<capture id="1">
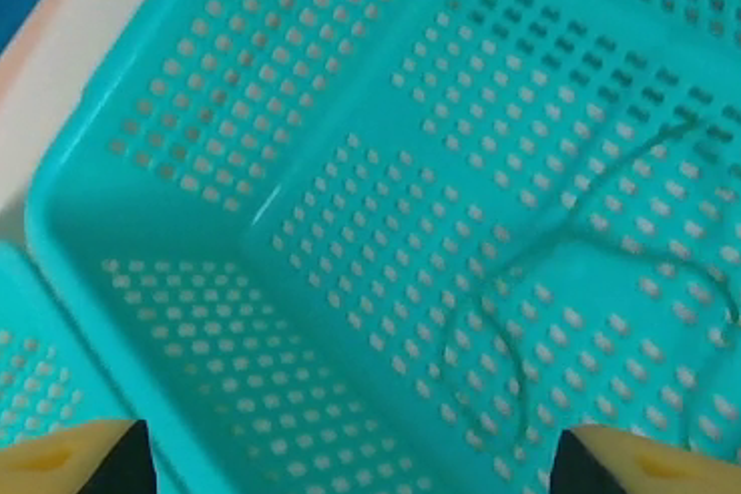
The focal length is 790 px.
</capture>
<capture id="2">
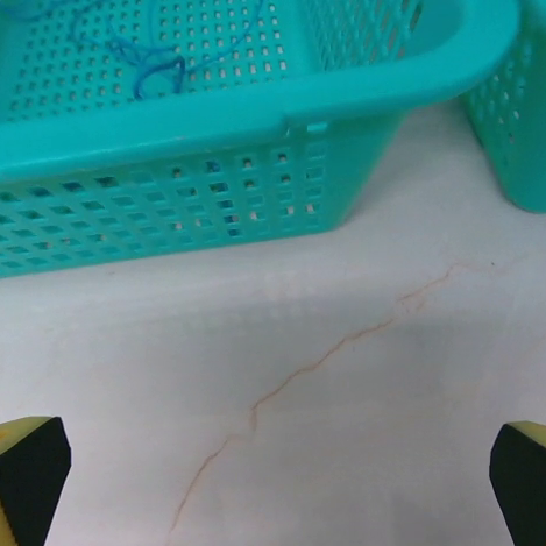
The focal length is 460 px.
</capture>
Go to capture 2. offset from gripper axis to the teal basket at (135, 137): 1 inch left; 2 inches up
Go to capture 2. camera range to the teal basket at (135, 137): 4 inches
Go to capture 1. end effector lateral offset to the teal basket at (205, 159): 3 inches left
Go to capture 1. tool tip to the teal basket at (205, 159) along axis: 11 inches
